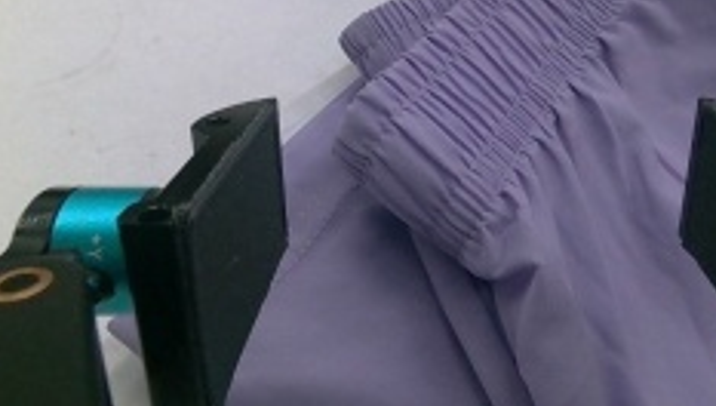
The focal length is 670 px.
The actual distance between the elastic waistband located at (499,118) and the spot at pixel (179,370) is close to four inches.
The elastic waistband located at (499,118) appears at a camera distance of six inches.
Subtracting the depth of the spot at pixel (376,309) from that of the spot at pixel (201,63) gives two inches.
